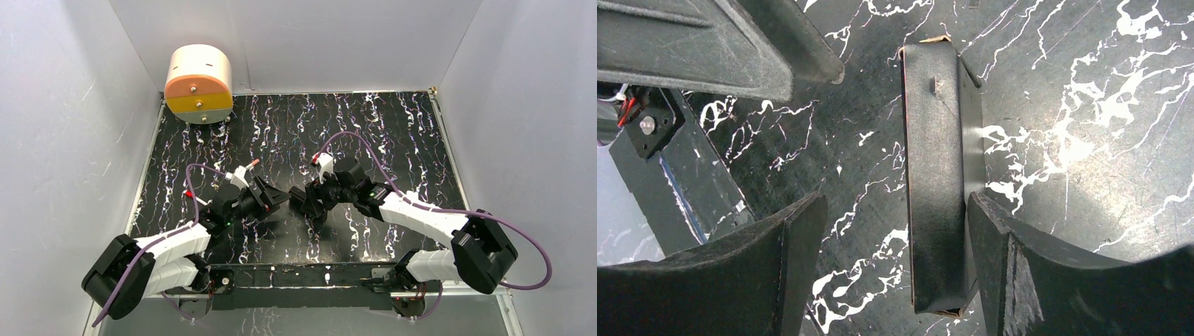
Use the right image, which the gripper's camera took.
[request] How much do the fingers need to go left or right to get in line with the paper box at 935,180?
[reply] Right 1.8 cm.
